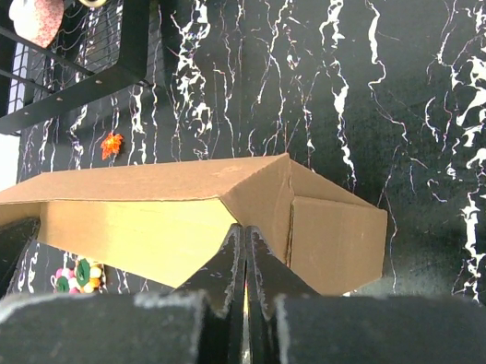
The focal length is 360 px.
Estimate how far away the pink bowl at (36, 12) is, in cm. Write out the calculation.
Physical span ≈ 9.5 cm
Edge pixels: (11, 3), (59, 27)
Span in pixels = √((59 − 11)² + (27 − 3)²) = 54 px
Distance from the camera = focal length × physical span / span in pixels = 360 × 9.5 / 54 = 63.3 cm
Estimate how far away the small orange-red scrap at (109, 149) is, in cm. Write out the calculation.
Physical span ≈ 3.6 cm
Edge pixels: (107, 157), (114, 135)
Span in pixels = √((114 − 107)² + (157 − 135)²) = 23 px
Distance from the camera = focal length × physical span / span in pixels = 360 × 3.6 / 23 = 56.3 cm
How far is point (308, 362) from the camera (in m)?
0.030
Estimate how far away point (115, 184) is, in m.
0.214
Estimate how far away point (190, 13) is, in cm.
50.8
